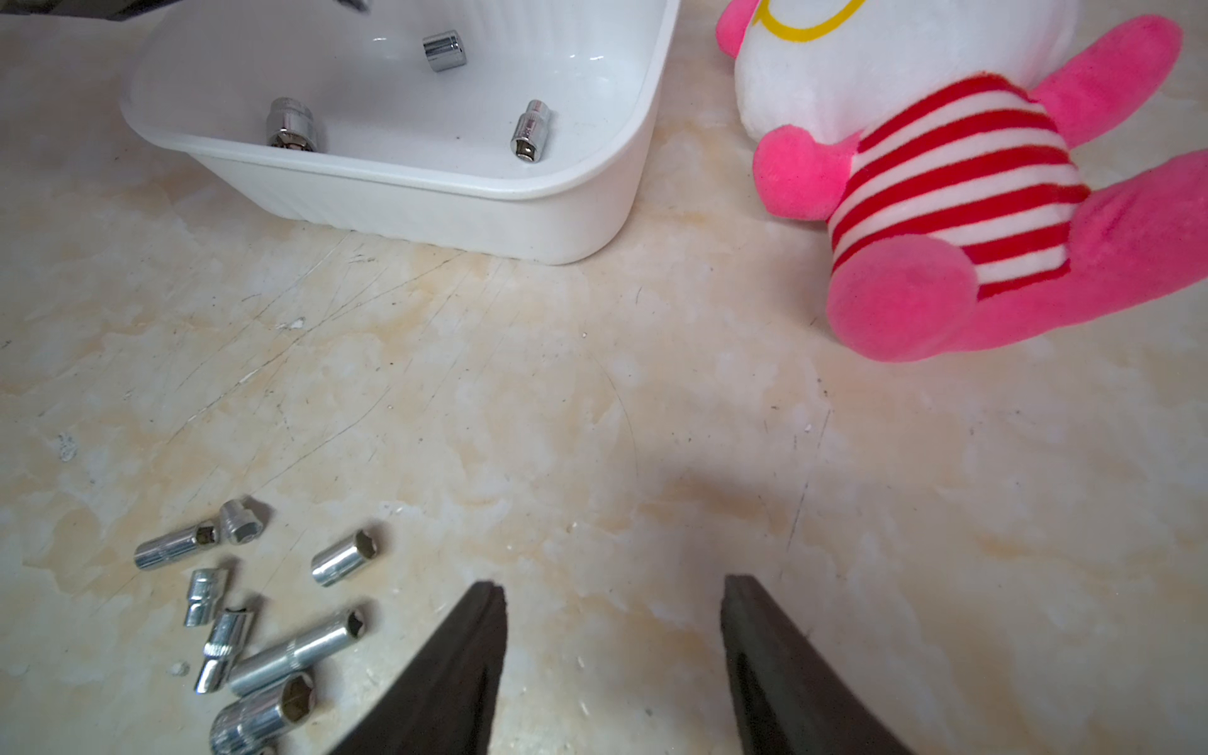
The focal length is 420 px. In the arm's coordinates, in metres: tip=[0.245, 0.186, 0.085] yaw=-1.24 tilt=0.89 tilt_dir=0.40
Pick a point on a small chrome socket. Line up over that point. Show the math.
Small chrome socket: at (530, 134)
Going straight down, the gripper lands at: (625, 599)
Error right in the image: about -0.047 m
Error up in the image: about 0.210 m
Image right, in the arm's axes = (cos(yaw), sin(yaw)) = (cos(-1.24), sin(-1.24)) = (0.325, -0.946)
Image up, in the arm's axes = (-sin(yaw), cos(yaw)) = (0.946, 0.325)
Move = error right * image right + error up * image up = -0.047 * (0.325, -0.946) + 0.210 * (0.946, 0.325) = (0.183, 0.113) m
Goal = tip + move = (0.245, 0.186) + (0.183, 0.113) = (0.428, 0.299) m
Distance to move = sqrt(0.183^2 + 0.113^2) = 0.215 m
Lined up already (within 0.02 m)? 0.215 >= 0.02, so no
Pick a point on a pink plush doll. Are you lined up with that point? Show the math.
Pink plush doll: at (916, 129)
Going straight down, the gripper lands at: (625, 599)
Error right in the image: about 0.107 m
Error up in the image: about 0.138 m
Image right, in the arm's axes = (cos(yaw), sin(yaw)) = (cos(-1.24), sin(-1.24)) = (0.325, -0.946)
Image up, in the arm's axes = (-sin(yaw), cos(yaw)) = (0.946, 0.325)
Move = error right * image right + error up * image up = 0.107 * (0.325, -0.946) + 0.138 * (0.946, 0.325) = (0.165, -0.056) m
Goal = tip + move = (0.245, 0.186) + (0.165, -0.056) = (0.410, 0.130) m
Distance to move = sqrt(0.165^2 + (-0.056)^2) = 0.174 m
Lined up (within 0.02 m)? 0.174 >= 0.02, so no
